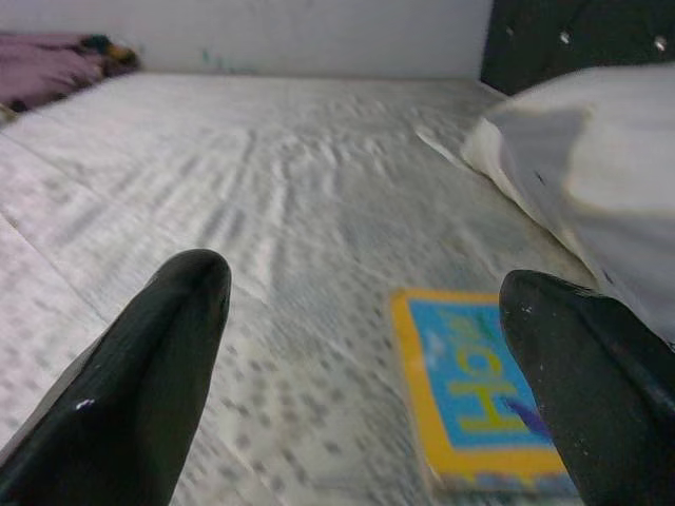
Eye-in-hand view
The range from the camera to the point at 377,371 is twenty-nine centimetres.
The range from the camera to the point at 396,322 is thirty-four centimetres.
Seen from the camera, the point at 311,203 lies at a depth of fifty-three centimetres.
